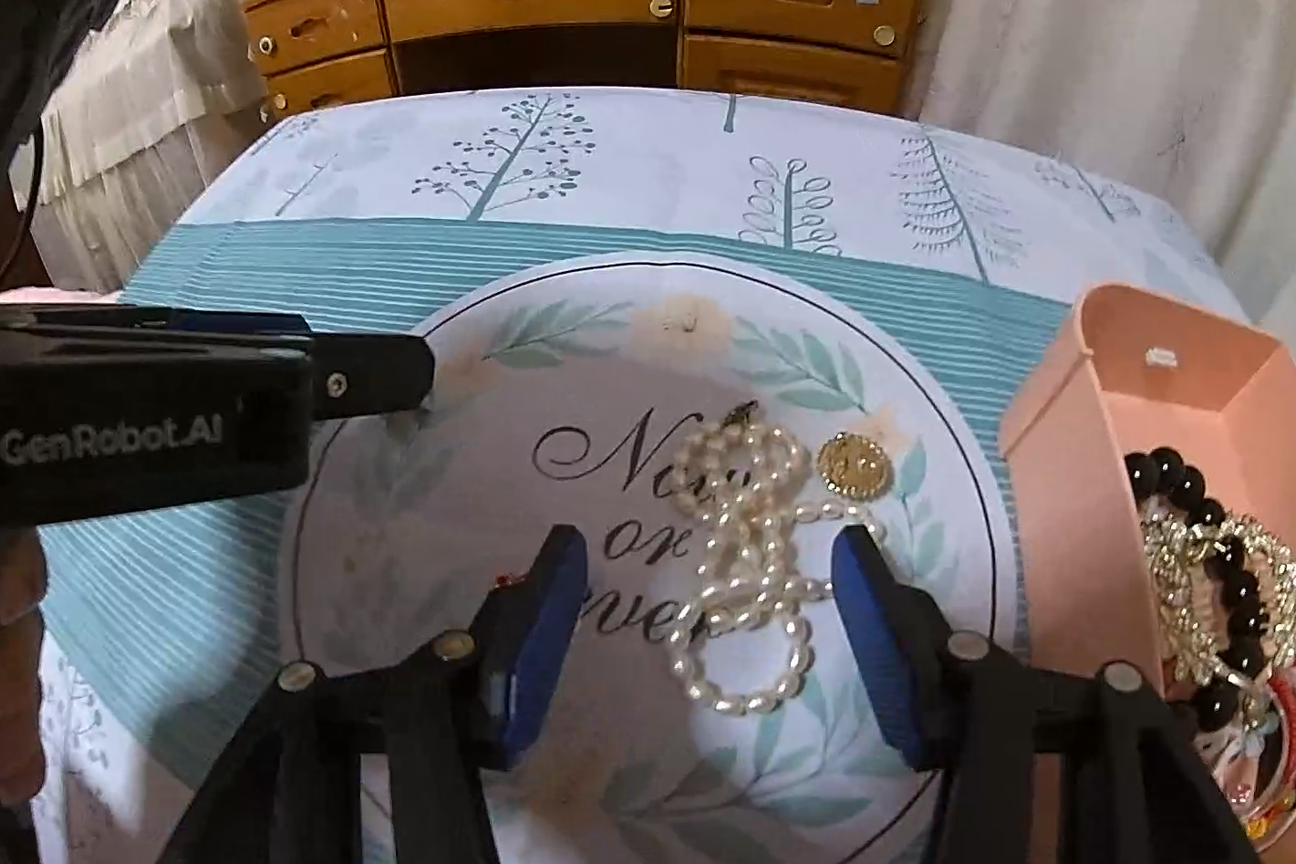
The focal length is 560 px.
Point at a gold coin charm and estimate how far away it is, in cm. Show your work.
Location: (855, 469)
Opposite edges: (818, 453), (889, 480)
Apparent span = sqrt((889 - 818)^2 + (480 - 453)^2) = 76 px
Actual span: about 2.0 cm
Depth = focal length * actual span / apparent span = 560 * 2.0 / 76 = 14.7 cm
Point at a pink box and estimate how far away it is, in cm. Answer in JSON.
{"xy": [1073, 473], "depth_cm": 11.2}
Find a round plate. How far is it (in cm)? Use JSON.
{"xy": [653, 818], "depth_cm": 9.1}
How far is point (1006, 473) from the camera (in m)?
0.147
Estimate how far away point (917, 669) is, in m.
0.072
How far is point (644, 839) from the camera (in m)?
0.088
